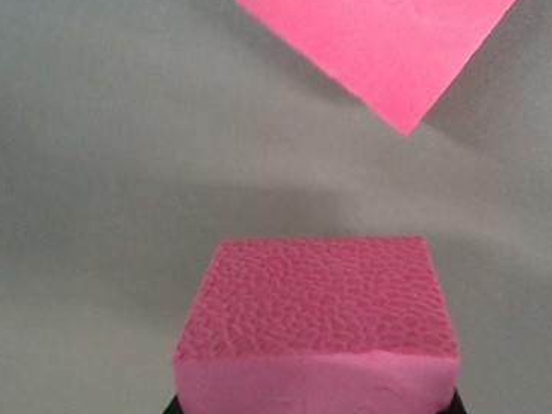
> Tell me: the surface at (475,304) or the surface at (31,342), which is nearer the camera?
surface at (475,304)
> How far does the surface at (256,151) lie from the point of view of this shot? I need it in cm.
22.8
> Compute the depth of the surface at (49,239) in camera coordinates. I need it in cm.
25.7
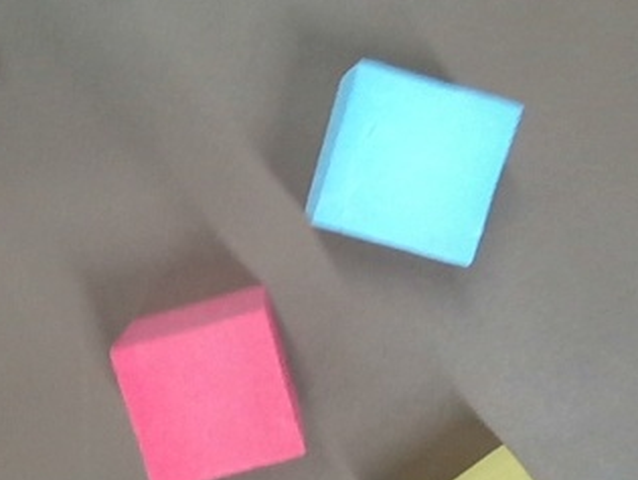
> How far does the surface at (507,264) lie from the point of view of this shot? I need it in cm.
35.3
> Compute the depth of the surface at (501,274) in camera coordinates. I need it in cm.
35.4
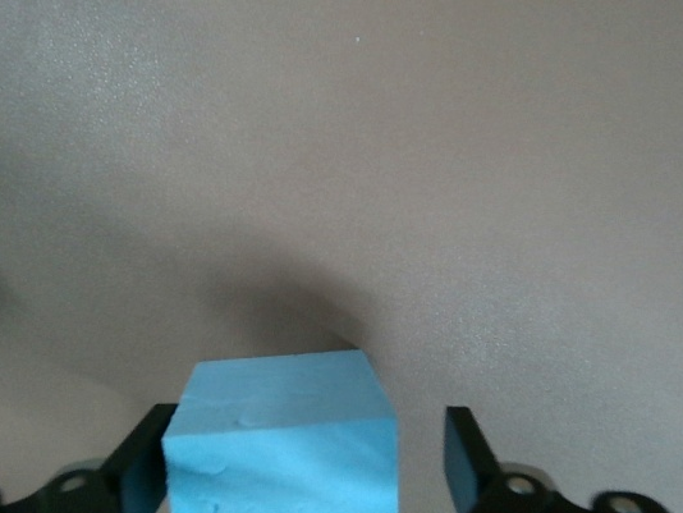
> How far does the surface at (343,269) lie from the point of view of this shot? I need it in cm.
18.4
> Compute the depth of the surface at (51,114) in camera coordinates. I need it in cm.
16.6
